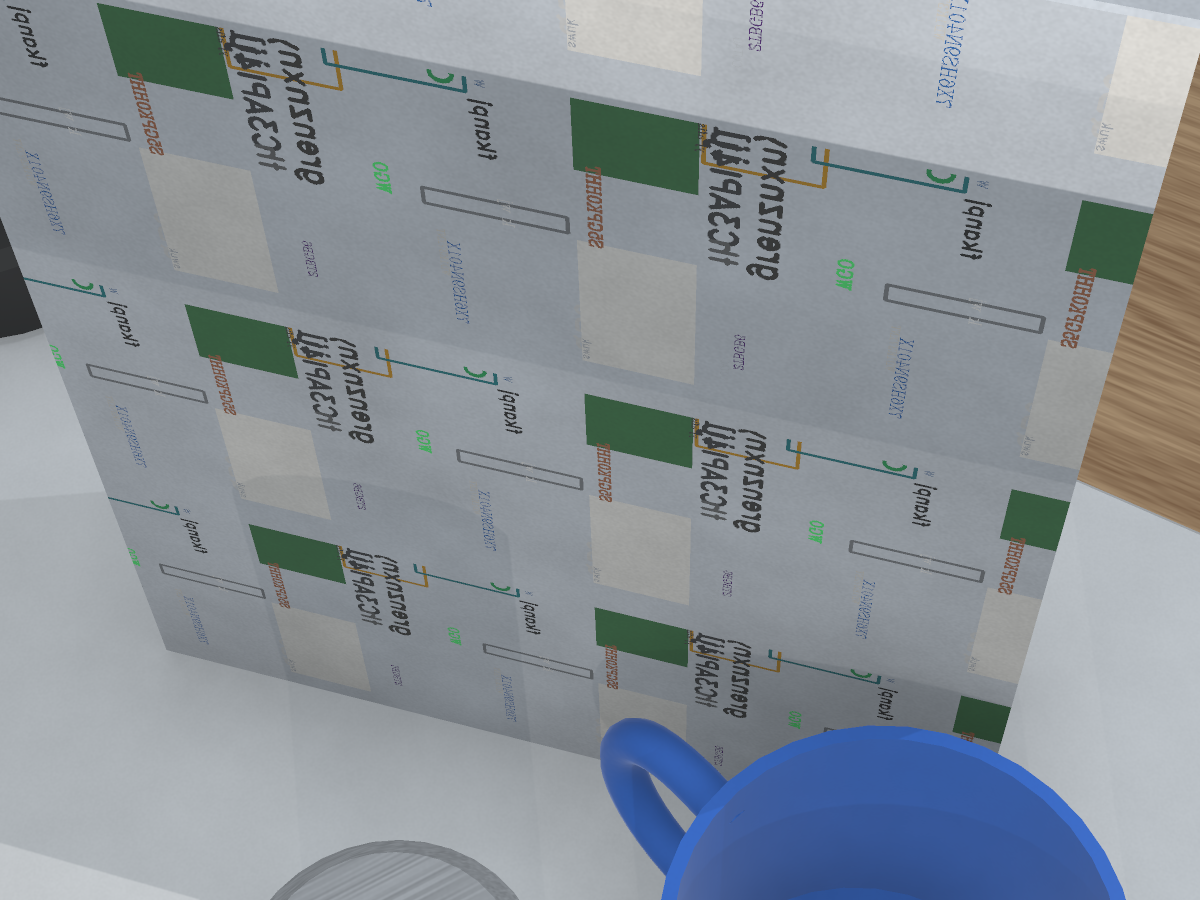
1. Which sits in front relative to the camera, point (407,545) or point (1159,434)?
That's point (407,545).
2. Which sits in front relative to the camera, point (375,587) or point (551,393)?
That's point (551,393).
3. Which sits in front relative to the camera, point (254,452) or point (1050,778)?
That's point (254,452).
